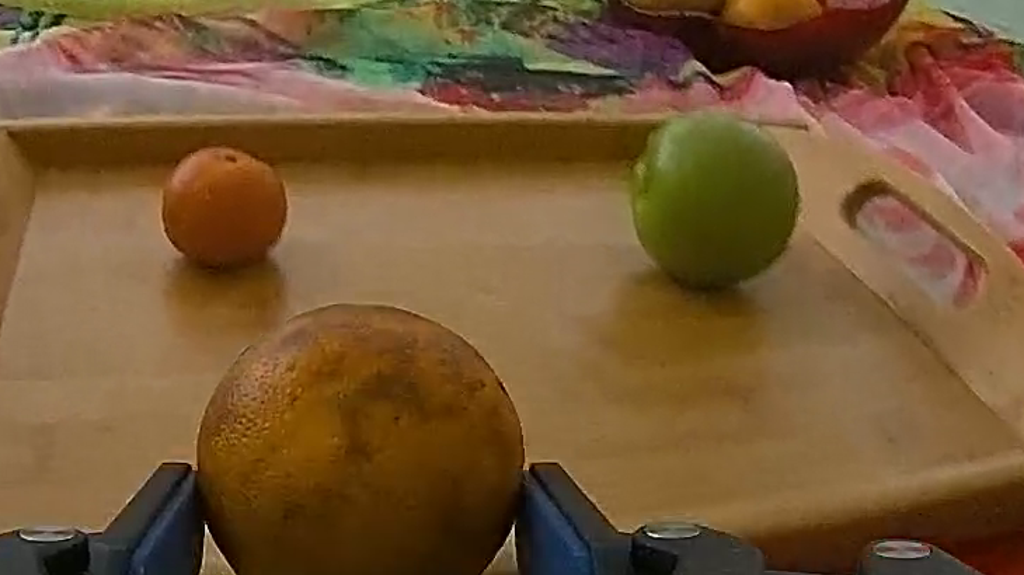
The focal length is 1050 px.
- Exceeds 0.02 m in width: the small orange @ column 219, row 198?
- Yes
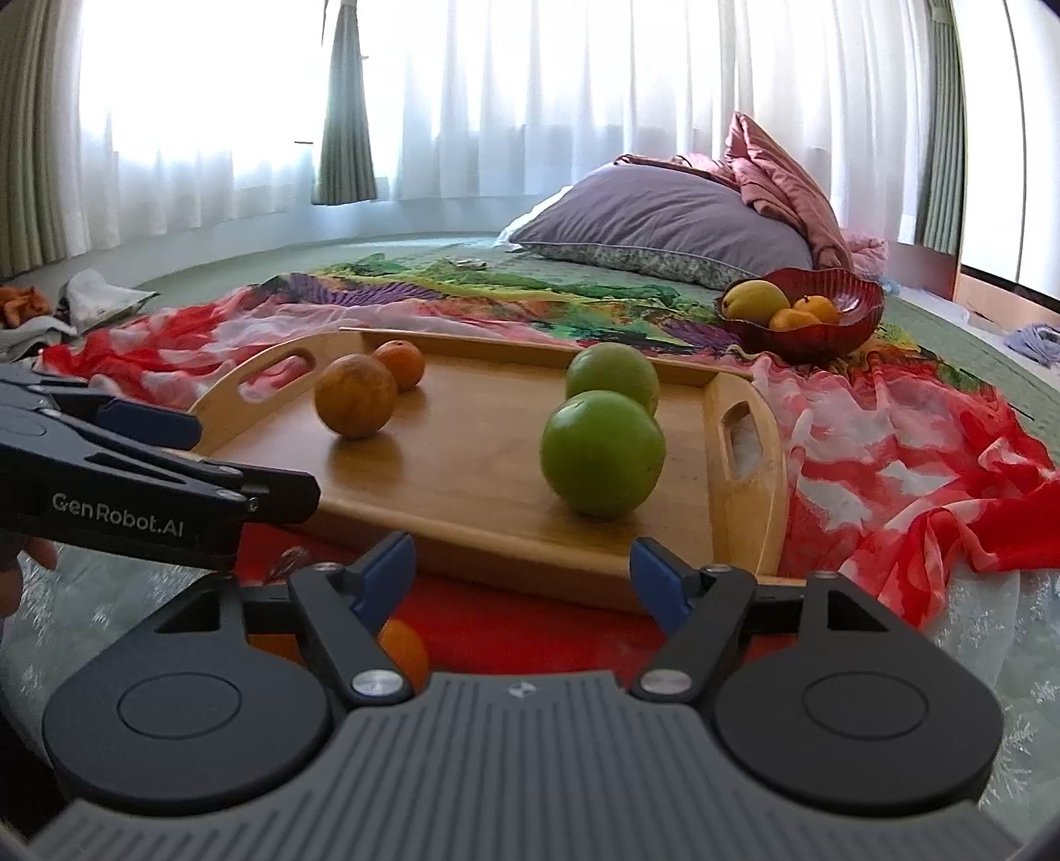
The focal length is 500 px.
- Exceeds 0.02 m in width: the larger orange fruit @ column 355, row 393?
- Yes
